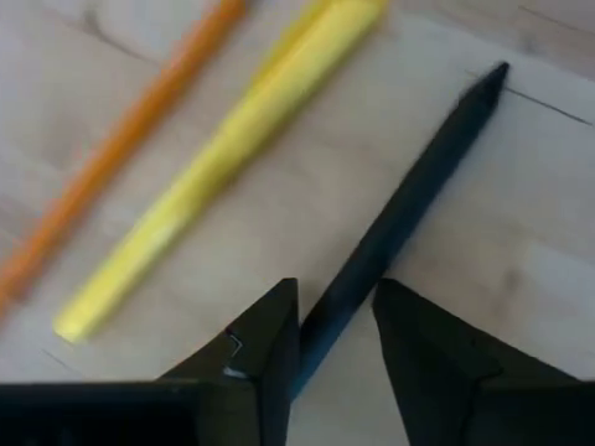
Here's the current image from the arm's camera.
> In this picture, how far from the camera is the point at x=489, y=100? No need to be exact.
Around 4 in
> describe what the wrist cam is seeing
Three pen-like sticks, one orange, one yellow and one dark, lie diagonally on a pale, wood-like surface. The black gripper fingers are at the bottom of the view, on either side of the dark one. The image is fairly blurry, especially toward the left.
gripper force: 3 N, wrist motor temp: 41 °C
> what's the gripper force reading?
3 N
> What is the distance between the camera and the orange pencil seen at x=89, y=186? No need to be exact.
Around 5 in
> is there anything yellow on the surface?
Yes, a yellow pen-like stick.
